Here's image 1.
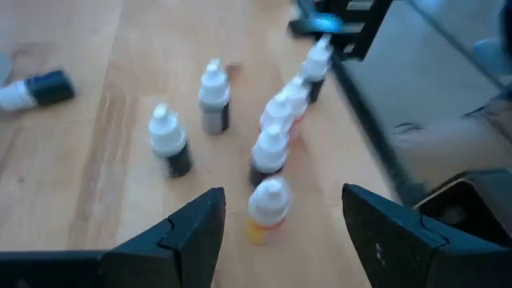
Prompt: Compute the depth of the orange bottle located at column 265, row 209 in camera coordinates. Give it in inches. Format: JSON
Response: {"answer_in": 4.3}

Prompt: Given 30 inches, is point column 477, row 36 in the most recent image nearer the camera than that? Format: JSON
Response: {"answer": false}

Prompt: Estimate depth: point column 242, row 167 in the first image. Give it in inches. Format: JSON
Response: {"answer_in": 6.5}

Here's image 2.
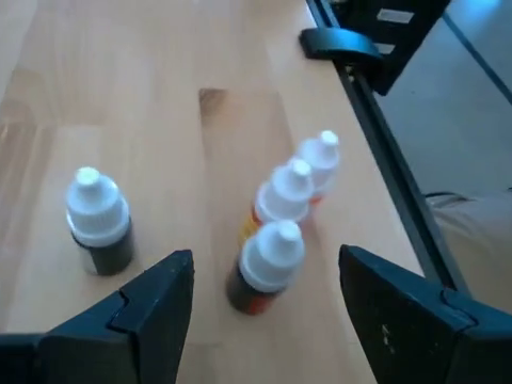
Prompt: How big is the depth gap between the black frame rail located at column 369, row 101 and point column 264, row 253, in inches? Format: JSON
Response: {"answer_in": 4.8}

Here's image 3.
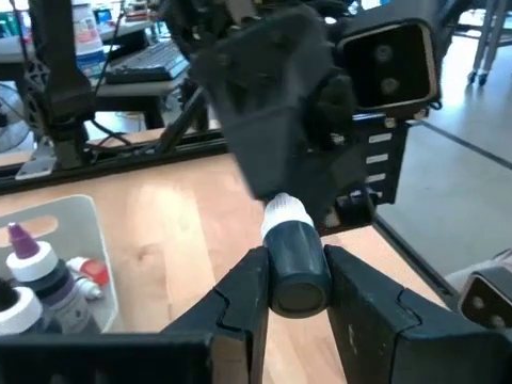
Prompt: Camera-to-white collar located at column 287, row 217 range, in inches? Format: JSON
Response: {"answer_in": 4.4}

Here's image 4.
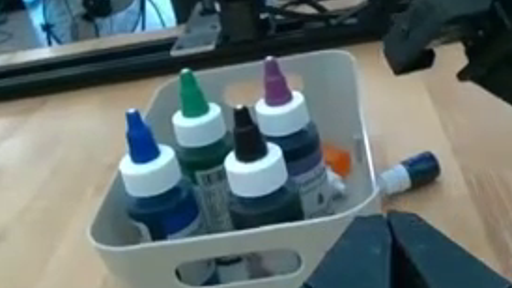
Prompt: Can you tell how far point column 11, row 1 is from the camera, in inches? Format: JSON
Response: {"answer_in": 176.4}

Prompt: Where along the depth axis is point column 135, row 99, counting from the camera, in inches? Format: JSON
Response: {"answer_in": 25.3}

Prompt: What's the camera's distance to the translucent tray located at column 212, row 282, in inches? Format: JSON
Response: {"answer_in": 11.7}

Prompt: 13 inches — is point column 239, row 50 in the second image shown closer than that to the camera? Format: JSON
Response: {"answer": true}

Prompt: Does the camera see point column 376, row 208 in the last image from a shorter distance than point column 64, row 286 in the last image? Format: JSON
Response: {"answer": true}

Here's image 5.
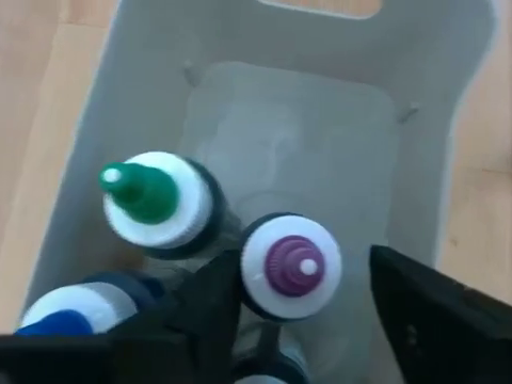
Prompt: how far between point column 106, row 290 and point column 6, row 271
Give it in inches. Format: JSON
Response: {"answer_in": 5.6}

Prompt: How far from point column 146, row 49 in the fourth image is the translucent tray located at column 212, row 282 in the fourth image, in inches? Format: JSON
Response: {"answer_in": 19.0}

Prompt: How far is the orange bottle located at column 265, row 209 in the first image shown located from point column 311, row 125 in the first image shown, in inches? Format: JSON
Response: {"answer_in": 3.9}

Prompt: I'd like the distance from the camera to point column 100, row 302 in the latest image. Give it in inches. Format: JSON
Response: {"answer_in": 3.6}

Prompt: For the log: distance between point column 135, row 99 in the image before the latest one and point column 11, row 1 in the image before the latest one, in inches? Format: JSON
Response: {"answer_in": 168.1}

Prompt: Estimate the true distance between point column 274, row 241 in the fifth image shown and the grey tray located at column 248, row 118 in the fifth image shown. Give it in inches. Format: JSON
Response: {"answer_in": 4.8}

